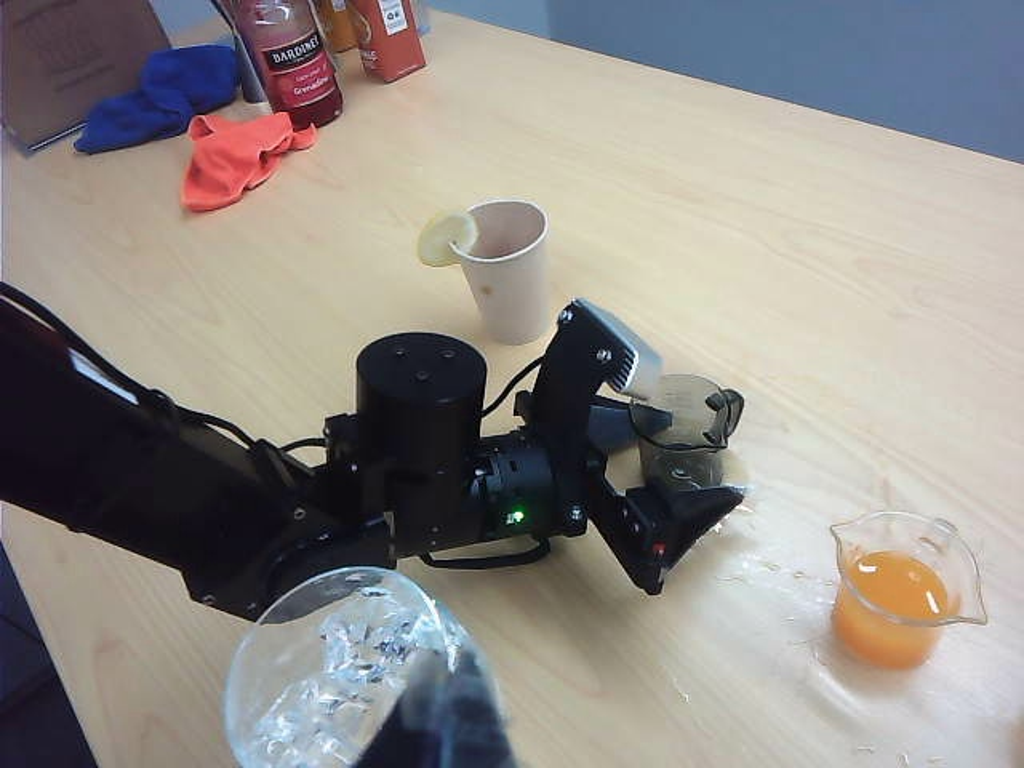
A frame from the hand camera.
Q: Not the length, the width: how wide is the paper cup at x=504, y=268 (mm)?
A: Roughly 61 mm.
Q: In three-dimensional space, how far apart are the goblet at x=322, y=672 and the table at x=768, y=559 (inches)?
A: Straight line: 11.0 in.
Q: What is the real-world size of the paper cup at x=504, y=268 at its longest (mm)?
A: Roughly 108 mm.
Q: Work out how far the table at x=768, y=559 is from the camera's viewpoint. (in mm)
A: Looks like 417 mm.
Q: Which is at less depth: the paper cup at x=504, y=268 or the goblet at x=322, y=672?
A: It looks like the goblet is nearer.
